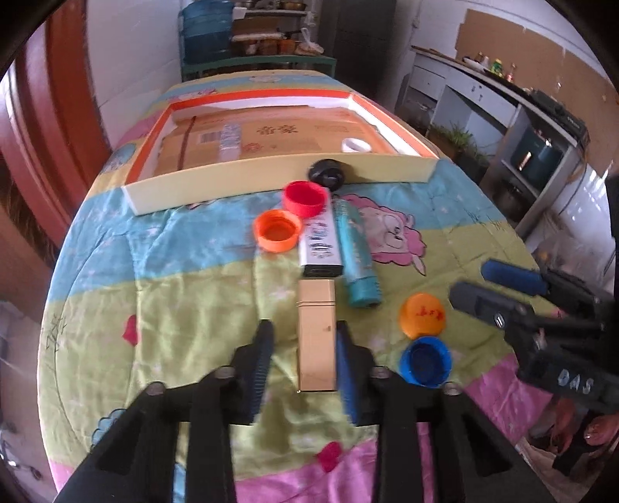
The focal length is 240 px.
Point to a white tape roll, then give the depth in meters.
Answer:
(355, 145), 0.238 meters

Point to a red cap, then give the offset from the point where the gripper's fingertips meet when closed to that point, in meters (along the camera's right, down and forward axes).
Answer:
(305, 197), offset (0.000, -0.082, 0.035)

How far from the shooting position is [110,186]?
187 millimetres

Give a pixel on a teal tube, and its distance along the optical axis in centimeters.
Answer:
(356, 255), 14.4 centimeters

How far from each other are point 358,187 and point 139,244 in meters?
0.190

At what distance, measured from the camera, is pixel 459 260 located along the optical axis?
0.558 ft

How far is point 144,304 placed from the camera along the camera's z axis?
4.86 inches

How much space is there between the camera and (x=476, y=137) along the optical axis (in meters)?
1.067

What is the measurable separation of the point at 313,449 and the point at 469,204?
10.96 inches

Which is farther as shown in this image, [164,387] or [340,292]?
[340,292]

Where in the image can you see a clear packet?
(229,140)

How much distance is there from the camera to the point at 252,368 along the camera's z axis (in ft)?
0.262

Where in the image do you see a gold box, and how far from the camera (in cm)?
[316, 333], 11.4 cm

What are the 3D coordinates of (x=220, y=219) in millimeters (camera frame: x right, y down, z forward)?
(-63, -34, 167)

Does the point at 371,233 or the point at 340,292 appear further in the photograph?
the point at 371,233

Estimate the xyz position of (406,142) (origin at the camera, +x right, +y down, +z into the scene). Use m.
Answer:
(0.124, -0.150, 0.247)

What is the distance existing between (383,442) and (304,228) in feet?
0.434

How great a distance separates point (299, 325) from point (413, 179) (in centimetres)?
20.1

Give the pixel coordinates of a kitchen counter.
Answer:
(482, 78)

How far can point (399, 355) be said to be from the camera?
124 mm

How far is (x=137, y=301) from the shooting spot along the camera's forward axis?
0.124 metres

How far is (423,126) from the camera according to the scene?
1.300 meters

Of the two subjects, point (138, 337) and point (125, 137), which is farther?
point (125, 137)
